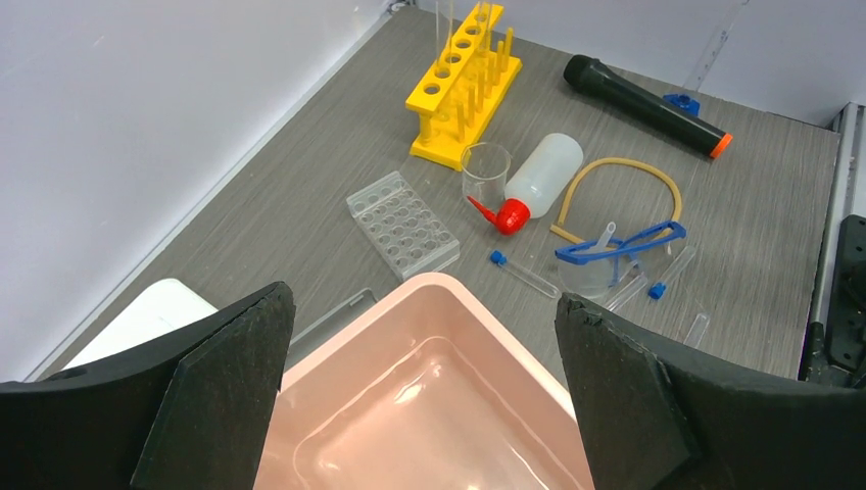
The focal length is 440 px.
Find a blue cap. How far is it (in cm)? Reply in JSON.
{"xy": [657, 291], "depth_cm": 48.4}
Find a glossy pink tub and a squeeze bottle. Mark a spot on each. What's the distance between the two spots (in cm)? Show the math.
Glossy pink tub: at (422, 405), depth ≈ 44.2 cm
Squeeze bottle: at (539, 181), depth ≈ 51.8 cm
Difference in the image plane ≈ 27.3 cm
Depth difference = 51.8 - 44.2 = 7.6 cm
Total distance = √(difference in the image plane² + depth difference²) = √(27.3² + 7.6²) = 28.3 cm
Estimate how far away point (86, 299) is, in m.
0.52
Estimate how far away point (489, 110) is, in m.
0.63
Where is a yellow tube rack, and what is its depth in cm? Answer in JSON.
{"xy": [459, 94], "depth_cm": 59.0}
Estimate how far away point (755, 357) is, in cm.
45.2
